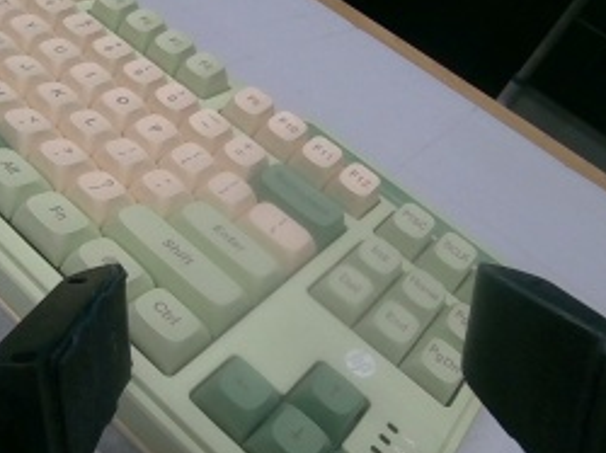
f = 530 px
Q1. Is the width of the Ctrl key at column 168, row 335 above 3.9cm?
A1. no

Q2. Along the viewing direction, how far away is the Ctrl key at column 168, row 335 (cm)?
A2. 14.3cm

